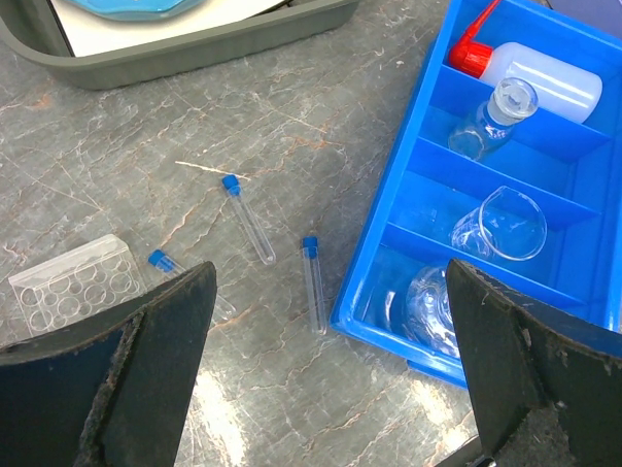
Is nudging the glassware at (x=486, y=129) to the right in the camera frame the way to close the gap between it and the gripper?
no
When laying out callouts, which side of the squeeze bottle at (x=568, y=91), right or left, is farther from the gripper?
right
